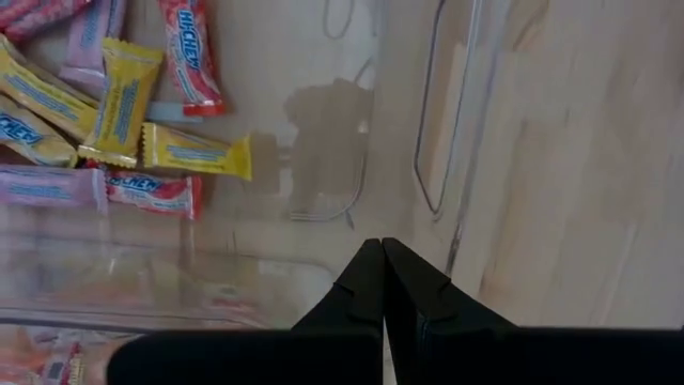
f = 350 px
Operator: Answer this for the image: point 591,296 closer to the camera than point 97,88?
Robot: No
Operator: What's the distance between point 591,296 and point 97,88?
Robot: Approx. 0.315 m
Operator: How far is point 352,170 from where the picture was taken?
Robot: Approx. 0.197 m
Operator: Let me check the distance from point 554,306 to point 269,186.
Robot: Approx. 0.198 m
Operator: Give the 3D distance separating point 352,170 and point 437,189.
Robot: Approx. 0.052 m
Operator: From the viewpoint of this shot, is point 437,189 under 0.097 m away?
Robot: No
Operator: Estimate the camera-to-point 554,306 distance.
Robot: Approx. 0.226 m
